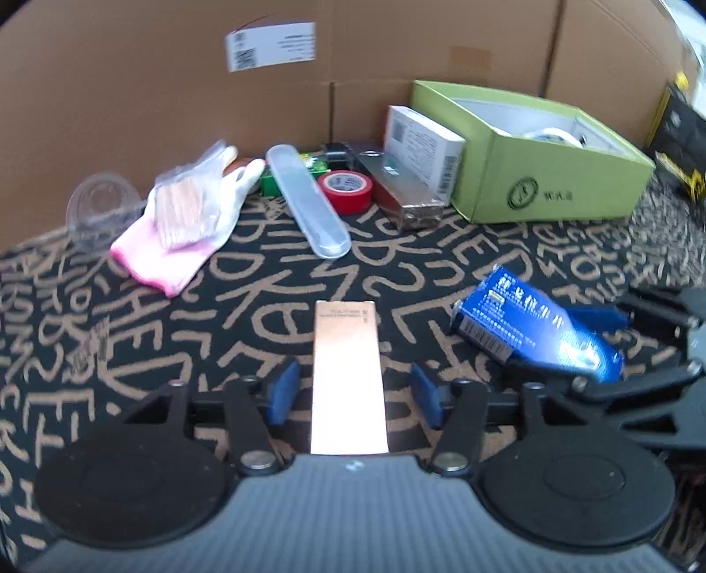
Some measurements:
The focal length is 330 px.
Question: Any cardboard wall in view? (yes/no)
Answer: yes

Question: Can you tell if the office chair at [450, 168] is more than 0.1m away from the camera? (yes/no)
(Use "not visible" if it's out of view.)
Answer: not visible

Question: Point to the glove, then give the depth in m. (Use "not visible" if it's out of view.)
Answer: [175, 266], 0.203m

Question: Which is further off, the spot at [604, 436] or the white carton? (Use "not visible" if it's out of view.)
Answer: the white carton

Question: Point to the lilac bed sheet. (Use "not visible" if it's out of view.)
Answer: not visible

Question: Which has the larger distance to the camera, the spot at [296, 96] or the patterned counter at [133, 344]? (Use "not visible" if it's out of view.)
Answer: the spot at [296, 96]

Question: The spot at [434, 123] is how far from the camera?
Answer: around 0.266m

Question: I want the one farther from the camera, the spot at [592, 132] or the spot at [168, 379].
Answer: the spot at [592, 132]

